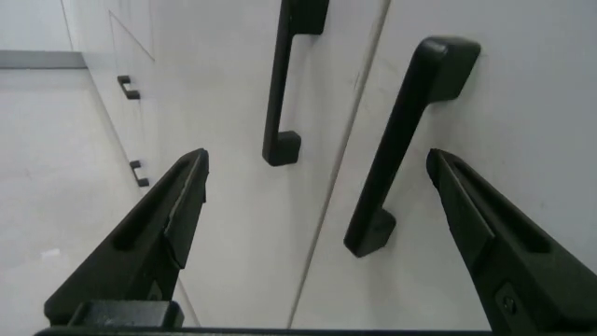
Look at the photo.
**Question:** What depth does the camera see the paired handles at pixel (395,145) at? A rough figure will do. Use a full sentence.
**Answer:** The z-distance from the camera to the paired handles at pixel (395,145) is 13 cm.

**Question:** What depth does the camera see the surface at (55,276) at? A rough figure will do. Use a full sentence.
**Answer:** The z-distance from the camera to the surface at (55,276) is 70 cm.

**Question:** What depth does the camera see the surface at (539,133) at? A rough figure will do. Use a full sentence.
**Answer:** The z-distance from the camera to the surface at (539,133) is 11 cm.

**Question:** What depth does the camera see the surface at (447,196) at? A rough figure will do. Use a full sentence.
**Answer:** The z-distance from the camera to the surface at (447,196) is 11 cm.

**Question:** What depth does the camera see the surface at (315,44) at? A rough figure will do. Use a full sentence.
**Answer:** The z-distance from the camera to the surface at (315,44) is 18 cm.

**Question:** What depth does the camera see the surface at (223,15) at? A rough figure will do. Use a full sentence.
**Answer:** The z-distance from the camera to the surface at (223,15) is 27 cm.

